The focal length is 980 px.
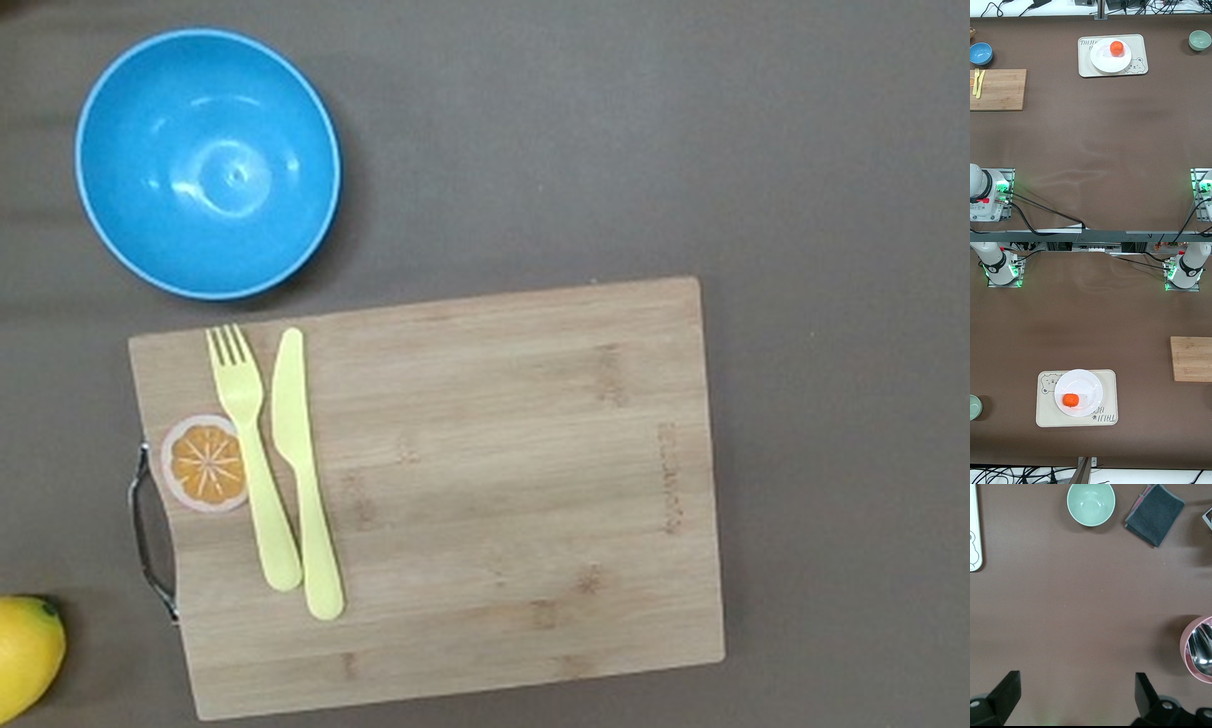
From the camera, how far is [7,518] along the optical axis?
0.584 m

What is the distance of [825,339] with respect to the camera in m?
0.580

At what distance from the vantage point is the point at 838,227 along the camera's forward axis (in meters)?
0.575

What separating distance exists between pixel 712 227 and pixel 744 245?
22 millimetres

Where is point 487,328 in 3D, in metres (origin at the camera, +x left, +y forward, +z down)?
(-0.002, 0.565, -0.019)

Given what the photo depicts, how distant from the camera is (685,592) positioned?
57.8 cm

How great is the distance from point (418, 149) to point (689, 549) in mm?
282

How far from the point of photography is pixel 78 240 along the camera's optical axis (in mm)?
572

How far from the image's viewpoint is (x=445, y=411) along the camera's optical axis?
22.37 inches

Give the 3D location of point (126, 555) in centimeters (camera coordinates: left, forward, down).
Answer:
(21.4, 58.6, 11.6)

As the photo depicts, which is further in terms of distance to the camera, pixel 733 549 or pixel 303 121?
pixel 733 549

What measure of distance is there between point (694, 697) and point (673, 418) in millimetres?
181

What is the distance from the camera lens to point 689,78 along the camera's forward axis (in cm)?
56.7

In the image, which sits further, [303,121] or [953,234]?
[953,234]

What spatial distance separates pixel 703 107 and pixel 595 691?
0.357 metres

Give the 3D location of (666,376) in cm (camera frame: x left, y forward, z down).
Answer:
(-10.6, 56.8, 0.8)

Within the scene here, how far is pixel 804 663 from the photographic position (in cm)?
59.5

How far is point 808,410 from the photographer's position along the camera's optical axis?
1.912 feet

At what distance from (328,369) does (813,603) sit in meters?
0.330

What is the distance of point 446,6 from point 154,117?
0.170m
